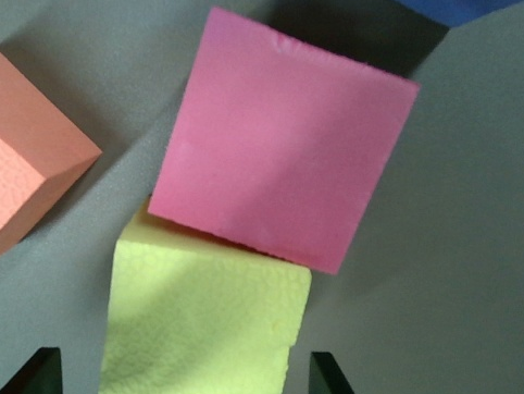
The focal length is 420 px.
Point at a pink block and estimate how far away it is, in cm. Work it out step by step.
Location: (289, 126)
Edge pixels: (246, 245), (315, 48)
Size in pixels = sqrt((315 - 246)^2 + (245 - 48)^2) = 209 px
Real size ≈ 5.8 cm
Depth = focal length * real size / size in pixels = 420 * 5.8 / 209 = 11.7 cm
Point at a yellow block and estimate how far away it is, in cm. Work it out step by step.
Location: (204, 318)
Edge pixels: (110, 301), (289, 346)
Size in pixels = sqrt((289 - 110)^2 + (346 - 301)^2) = 185 px
Real size ≈ 5.7 cm
Depth = focal length * real size / size in pixels = 420 * 5.7 / 185 = 12.9 cm
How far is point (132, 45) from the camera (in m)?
0.166
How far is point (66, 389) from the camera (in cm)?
20.8
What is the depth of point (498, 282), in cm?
19.2
